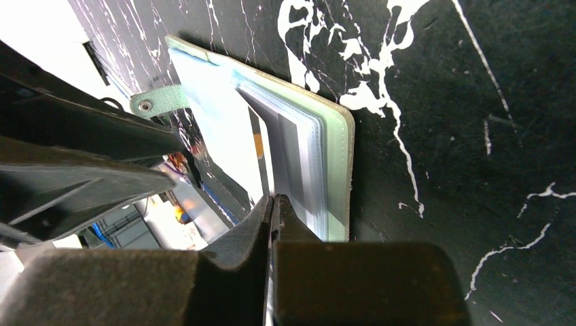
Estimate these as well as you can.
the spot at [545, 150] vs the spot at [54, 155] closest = the spot at [545, 150]
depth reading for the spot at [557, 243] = 73 mm
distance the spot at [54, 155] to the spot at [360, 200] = 144 mm
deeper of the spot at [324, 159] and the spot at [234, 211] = the spot at [234, 211]
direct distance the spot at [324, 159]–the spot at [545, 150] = 72 mm
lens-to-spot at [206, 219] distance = 584 mm
